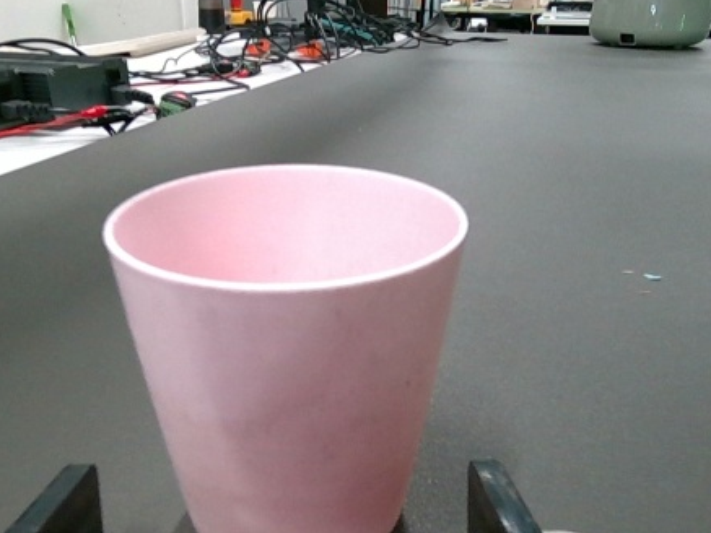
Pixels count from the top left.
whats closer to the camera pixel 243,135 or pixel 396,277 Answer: Pixel 396,277
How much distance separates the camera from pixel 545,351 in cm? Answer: 24.2 centimeters
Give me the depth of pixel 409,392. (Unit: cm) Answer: 12.7 centimeters
